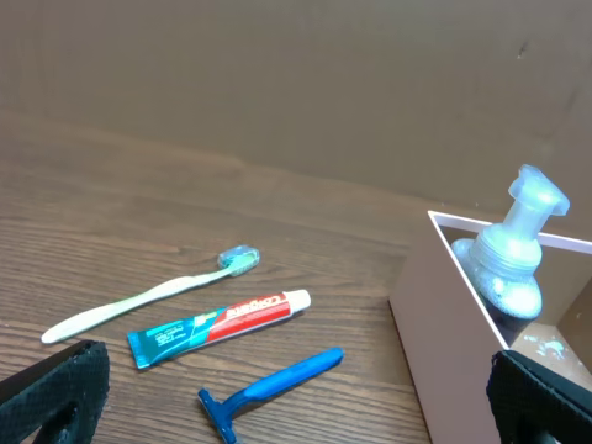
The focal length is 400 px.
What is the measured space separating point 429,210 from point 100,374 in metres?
0.562

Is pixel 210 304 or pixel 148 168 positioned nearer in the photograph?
pixel 210 304

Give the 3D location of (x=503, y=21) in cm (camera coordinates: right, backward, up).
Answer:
(25.9, -49.5, 25.0)

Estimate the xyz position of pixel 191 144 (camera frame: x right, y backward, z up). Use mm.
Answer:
(-155, -596, 115)

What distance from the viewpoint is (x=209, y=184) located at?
0.518 metres

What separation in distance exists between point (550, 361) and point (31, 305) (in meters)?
0.437

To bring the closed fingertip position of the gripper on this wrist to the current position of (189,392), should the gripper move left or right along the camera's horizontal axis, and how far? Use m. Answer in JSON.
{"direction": "left", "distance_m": 0.070}

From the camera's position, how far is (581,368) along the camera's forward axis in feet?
1.188

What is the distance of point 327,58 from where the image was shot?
0.524 metres

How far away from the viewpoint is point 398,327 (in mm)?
355

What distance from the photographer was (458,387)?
24.8 centimetres

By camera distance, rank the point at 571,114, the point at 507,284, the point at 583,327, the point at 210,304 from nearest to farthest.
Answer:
the point at 507,284, the point at 210,304, the point at 583,327, the point at 571,114

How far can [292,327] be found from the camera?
0.335 m

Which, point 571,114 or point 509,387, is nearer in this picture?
point 509,387

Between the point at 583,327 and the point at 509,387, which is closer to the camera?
the point at 509,387

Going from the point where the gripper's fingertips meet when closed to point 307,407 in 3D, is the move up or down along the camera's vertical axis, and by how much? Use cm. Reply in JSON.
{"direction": "down", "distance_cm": 9.3}

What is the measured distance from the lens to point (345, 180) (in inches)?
24.36

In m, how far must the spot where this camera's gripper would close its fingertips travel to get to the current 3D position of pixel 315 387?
0.212

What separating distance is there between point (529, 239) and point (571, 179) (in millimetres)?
440

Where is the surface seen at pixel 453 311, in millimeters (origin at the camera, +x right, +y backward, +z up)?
(106, -270, -60)

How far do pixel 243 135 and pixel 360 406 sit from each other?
415mm

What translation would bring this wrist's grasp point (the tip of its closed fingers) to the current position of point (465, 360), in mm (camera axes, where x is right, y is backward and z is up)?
(105, -150, -51)

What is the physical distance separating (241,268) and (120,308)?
110 millimetres

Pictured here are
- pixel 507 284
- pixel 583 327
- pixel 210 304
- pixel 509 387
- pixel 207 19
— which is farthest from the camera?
pixel 207 19

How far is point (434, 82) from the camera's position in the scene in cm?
53.6

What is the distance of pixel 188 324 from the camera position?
0.296 meters

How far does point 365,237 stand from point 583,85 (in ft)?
1.203
